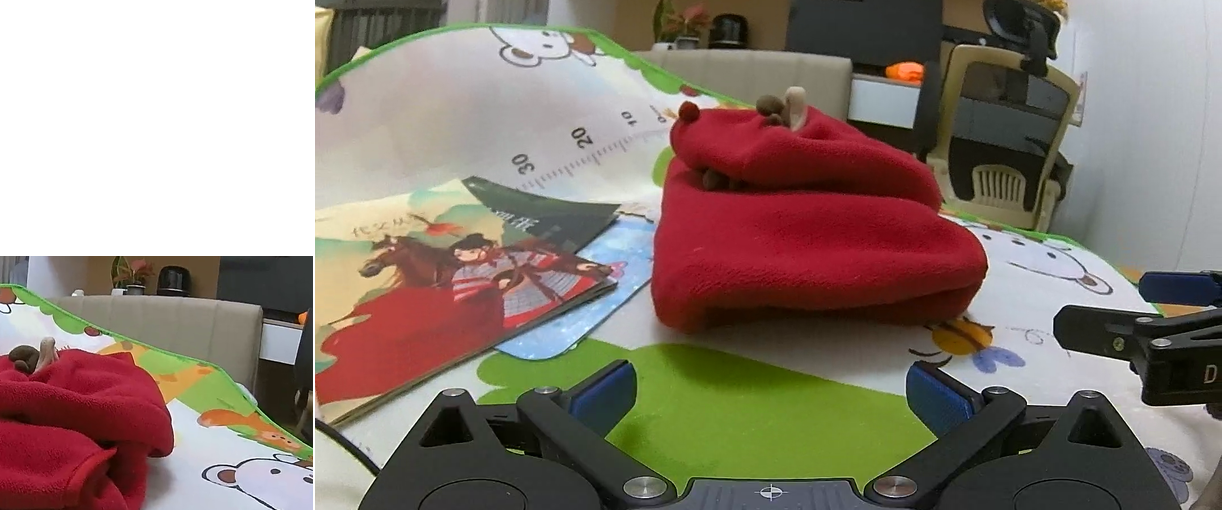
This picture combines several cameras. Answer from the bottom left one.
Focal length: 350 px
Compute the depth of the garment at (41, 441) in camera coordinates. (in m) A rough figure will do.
0.24
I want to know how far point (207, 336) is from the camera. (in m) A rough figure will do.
1.51
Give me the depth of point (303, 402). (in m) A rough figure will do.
1.04
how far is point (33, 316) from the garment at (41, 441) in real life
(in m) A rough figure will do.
0.66
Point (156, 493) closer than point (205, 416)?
yep
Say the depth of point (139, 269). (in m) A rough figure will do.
1.85
